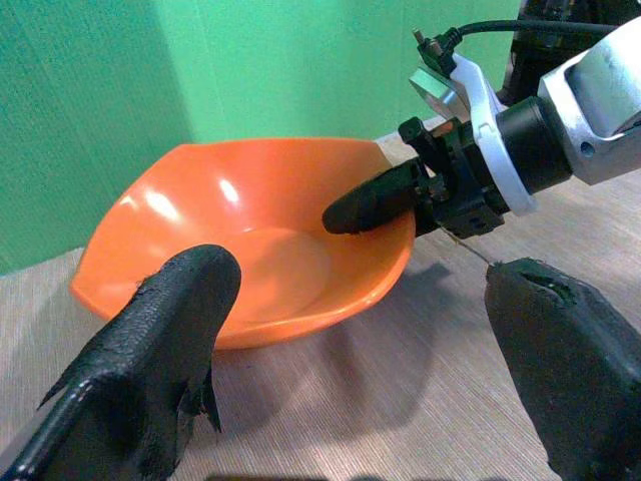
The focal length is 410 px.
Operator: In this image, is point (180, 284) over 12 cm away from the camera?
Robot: No.
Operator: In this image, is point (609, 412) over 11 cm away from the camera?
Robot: No.
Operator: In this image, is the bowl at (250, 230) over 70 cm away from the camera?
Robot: No.
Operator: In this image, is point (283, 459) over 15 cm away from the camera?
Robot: Yes.
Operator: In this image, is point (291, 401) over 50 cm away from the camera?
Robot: No.
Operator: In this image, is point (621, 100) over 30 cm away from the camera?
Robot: No.
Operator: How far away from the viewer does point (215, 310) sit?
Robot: 8.8 cm, roughly.
